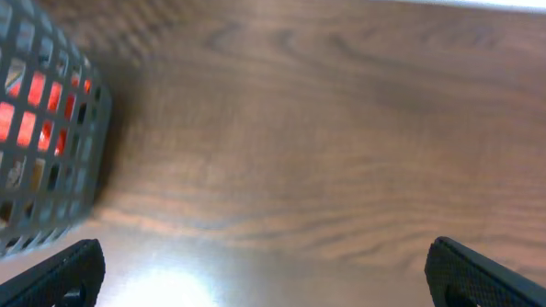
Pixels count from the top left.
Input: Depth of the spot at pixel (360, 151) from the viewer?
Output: 375 mm.
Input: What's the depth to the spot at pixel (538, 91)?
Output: 382 mm.
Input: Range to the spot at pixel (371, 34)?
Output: 402 mm.
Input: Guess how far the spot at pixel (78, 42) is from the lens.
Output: 413 mm.
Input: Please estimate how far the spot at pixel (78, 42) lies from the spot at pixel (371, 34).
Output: 407 mm.
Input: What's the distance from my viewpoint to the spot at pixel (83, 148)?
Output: 331 mm.
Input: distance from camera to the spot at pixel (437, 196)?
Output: 362 mm.
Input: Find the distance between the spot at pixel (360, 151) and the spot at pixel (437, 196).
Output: 106 mm.
